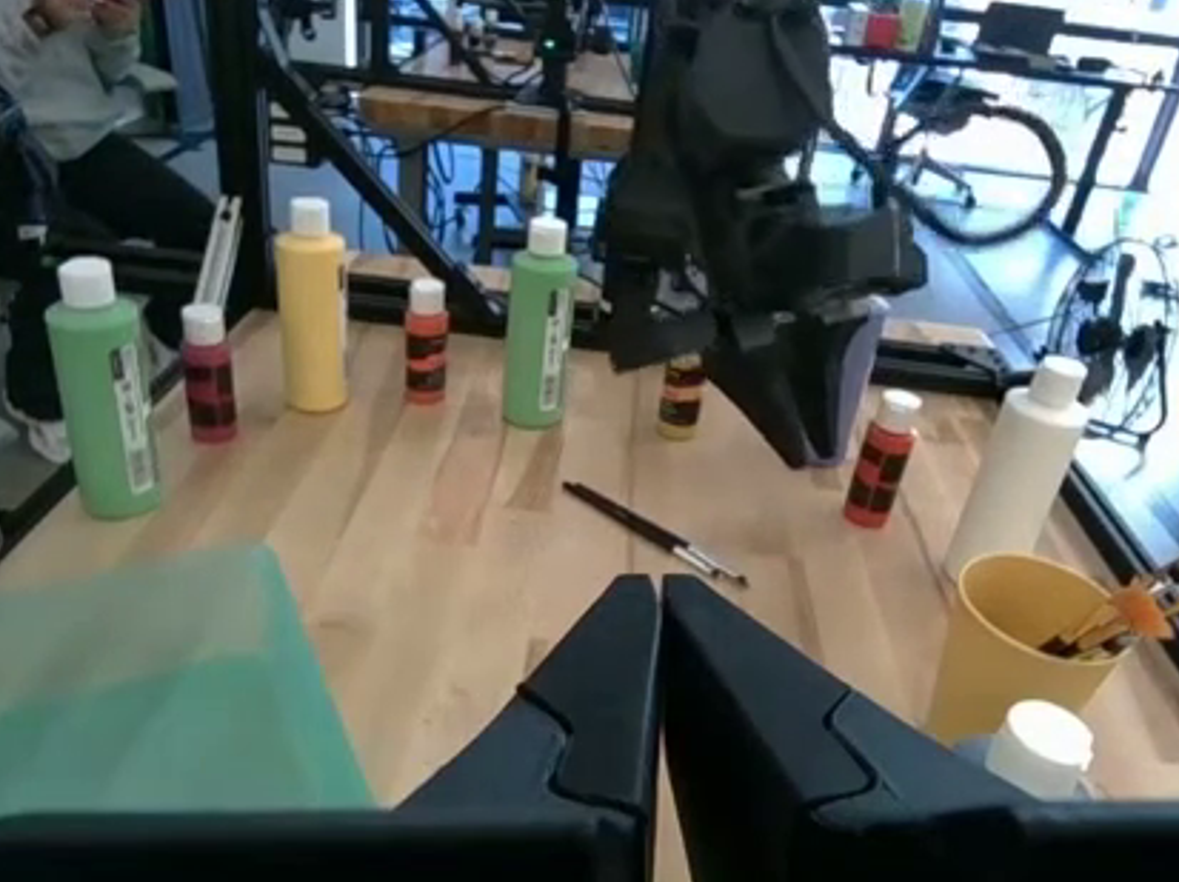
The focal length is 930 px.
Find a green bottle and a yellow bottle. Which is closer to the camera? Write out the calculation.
Green bottle: at (95, 338), depth ≈ 53.5 cm
Yellow bottle: at (312, 252), depth ≈ 66.5 cm
Compare the depths: 53.5 < 66.5
Answer: green bottle
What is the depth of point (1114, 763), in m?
0.503
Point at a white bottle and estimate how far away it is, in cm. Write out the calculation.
Position in the image: (1040, 423)
Edges: (984, 456), (1058, 486)
Span in pixels = √((1058 - 984)² + (486 - 456)²) = 80 px
True span ≈ 4.7 cm
Depth = focal length · true span / span in pixels = 930 · 4.7 / 80 = 54.6 cm
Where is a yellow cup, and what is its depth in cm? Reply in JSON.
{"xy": [1029, 597], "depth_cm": 47.7}
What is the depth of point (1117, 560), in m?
0.668
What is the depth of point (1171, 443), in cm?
270.8
